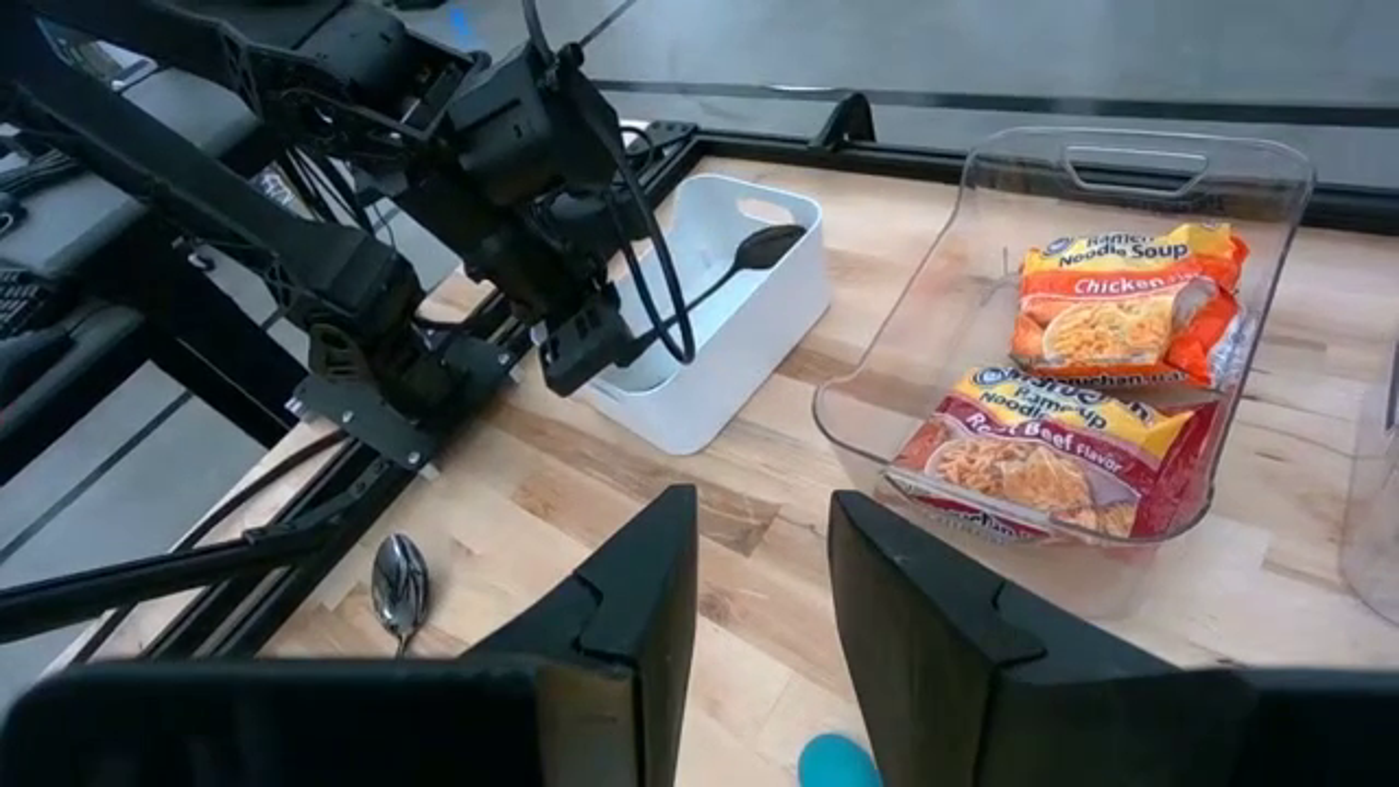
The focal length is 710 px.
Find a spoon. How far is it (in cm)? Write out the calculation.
Location: (401, 567)
Edges: (372, 595), (427, 595)
Apparent span = 427 - 372 = 55 px
True span ~ 3.8 cm
Depth = focal length * true span / apparent span = 710 * 3.8 / 55 = 49.1 cm
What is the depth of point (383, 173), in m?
0.38
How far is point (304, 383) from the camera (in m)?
0.59
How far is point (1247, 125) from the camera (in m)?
1.73
